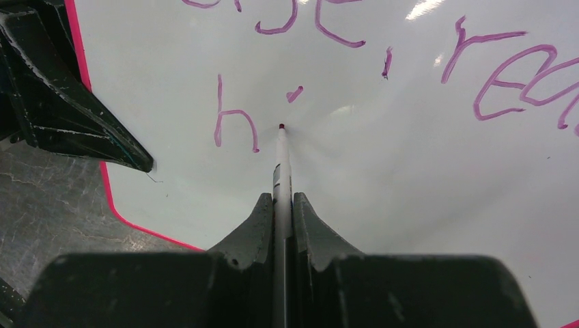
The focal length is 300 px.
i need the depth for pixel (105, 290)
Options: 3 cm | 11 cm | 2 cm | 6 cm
3 cm
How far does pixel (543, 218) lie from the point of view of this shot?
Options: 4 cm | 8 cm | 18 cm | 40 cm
18 cm
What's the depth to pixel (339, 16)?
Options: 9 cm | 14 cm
14 cm
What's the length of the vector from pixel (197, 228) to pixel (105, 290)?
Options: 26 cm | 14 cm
26 cm
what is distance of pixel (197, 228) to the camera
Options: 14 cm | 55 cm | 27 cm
27 cm
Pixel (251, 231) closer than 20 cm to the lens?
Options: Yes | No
Yes
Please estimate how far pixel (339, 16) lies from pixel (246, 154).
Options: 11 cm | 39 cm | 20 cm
11 cm
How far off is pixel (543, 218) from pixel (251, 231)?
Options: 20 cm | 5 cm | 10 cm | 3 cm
20 cm
